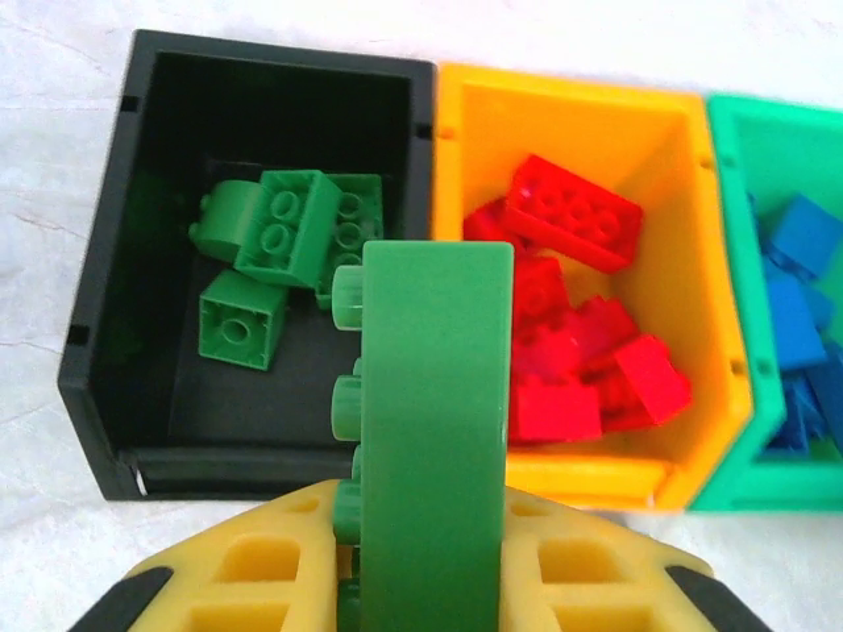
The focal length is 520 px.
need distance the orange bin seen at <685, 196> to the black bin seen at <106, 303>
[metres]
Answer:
approx 0.232 m
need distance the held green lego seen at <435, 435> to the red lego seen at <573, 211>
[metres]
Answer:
approx 0.209 m
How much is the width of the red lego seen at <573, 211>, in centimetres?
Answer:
Just about 3.6 cm.
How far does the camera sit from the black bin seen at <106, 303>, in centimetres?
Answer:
That's 17.5 cm.
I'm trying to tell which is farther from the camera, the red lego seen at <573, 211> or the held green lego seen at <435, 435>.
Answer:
Looks like the red lego.
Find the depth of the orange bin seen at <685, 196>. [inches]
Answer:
The camera is 8.8 in from the orange bin seen at <685, 196>.
